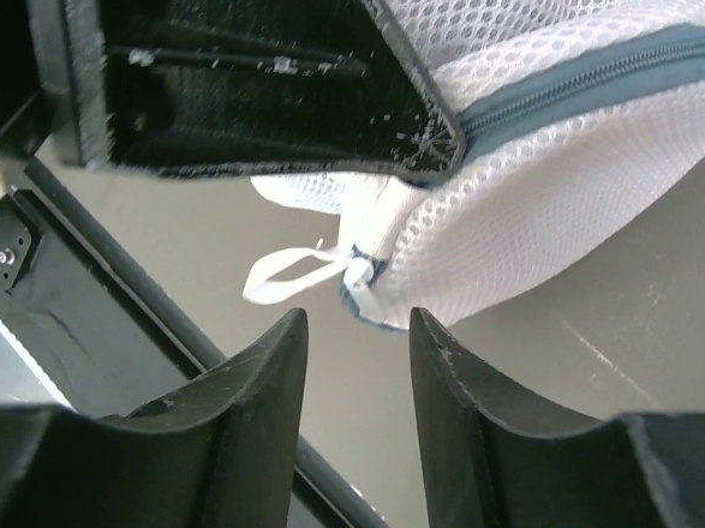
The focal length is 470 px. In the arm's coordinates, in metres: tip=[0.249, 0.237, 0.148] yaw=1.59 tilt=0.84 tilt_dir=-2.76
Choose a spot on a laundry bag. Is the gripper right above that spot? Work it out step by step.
Laundry bag: pixel (592, 77)
Where the gripper would land: (358, 318)
Offset right in the image ≈ 0.063 m
Offset up in the image ≈ 0.066 m
Image right, in the arm's axes = (cos(yaw), sin(yaw)) = (cos(1.59), sin(1.59)) = (-0.019, 1.000)
Image up, in the arm's axes = (-sin(yaw), cos(yaw)) = (-1.000, -0.019)
Move = offset right × image right + offset up × image up = 0.063 × (-0.019, 1.000) + 0.066 × (-1.000, -0.019) = (-0.067, 0.062) m
New position = tip + move = (0.249, 0.237) + (-0.067, 0.062) = (0.182, 0.299) m
Length of the move = √((-0.067)² + 0.062²) = 0.091 m
Lined up (within 0.02 m)? 0.091 ≥ 0.02, so no
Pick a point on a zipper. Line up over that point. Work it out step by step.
Zipper: pixel (507, 112)
Where the gripper would land: (358, 318)
Offset right in the image ≈ 0.044 m
Offset up in the image ≈ 0.058 m
Image right, in the arm's axes = (cos(yaw), sin(yaw)) = (cos(1.59), sin(1.59)) = (-0.019, 1.000)
Image up, in the arm's axes = (-sin(yaw), cos(yaw)) = (-1.000, -0.019)
Move = offset right × image right + offset up × image up = 0.044 × (-0.019, 1.000) + 0.058 × (-1.000, -0.019) = (-0.059, 0.043) m
New position = tip + move = (0.249, 0.237) + (-0.059, 0.043) = (0.190, 0.280) m
Length of the move = √((-0.059)² + 0.043²) = 0.073 m
Already lined up (within 0.02 m)? 0.073 ≥ 0.02, so no
